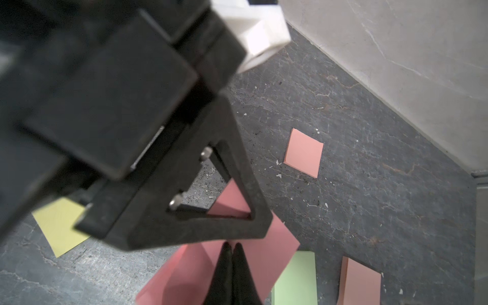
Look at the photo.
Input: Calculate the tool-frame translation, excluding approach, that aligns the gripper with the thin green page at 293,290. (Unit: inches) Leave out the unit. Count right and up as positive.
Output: +3.7, -8.8
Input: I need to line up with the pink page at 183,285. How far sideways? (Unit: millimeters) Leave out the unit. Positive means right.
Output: -26
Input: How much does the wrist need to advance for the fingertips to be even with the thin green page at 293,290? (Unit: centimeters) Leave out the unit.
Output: 9.4
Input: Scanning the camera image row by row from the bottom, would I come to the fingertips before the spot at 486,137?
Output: yes
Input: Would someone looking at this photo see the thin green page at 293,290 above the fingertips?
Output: no
